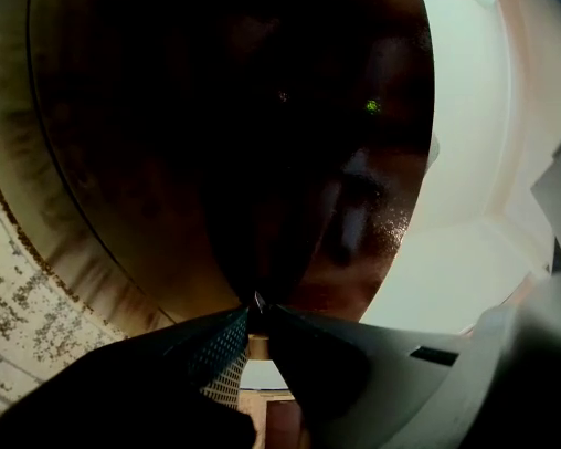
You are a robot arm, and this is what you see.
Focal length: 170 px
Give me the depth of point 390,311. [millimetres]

648 millimetres

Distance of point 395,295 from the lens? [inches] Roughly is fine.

28 inches

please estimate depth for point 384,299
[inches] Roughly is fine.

27 inches

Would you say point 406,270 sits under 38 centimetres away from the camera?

No

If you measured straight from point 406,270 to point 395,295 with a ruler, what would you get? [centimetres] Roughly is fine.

17 centimetres

